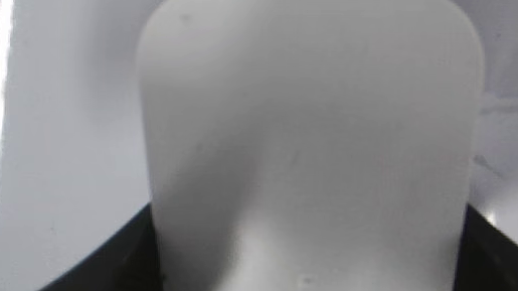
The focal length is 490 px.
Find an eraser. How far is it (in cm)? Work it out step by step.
Location: (309, 159)
Edges: (149, 179), (468, 179)
Size in the image = 468 - 149 = 319 px
Actual size ≈ 6.1 cm
Depth = focal length × actual size / size in the image = 490 × 6.1 / 319 = 9.4 cm
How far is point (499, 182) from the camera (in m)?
0.132
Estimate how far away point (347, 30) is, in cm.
8.6
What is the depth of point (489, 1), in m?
0.111
